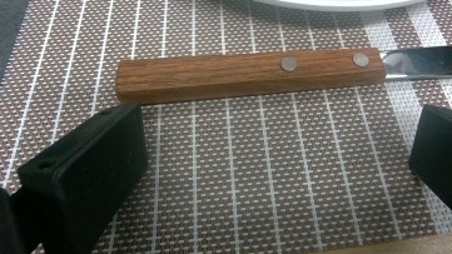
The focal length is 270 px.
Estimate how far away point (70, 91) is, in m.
0.106
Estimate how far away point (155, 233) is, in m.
0.085
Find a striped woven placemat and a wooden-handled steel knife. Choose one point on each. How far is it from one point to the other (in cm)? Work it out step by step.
Striped woven placemat: at (238, 160), depth ≈ 9.5 cm
Wooden-handled steel knife: at (251, 73), depth ≈ 9.7 cm
Gap across the image ≈ 3.1 cm
Depth gap = 9.7 - 9.5 = 0.2 cm
Straight-line distance = sqrt(gap across the image^2 + depth gap^2) = sqrt(3.1^2 + 0.2^2) = 3.1 cm
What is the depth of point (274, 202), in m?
0.089
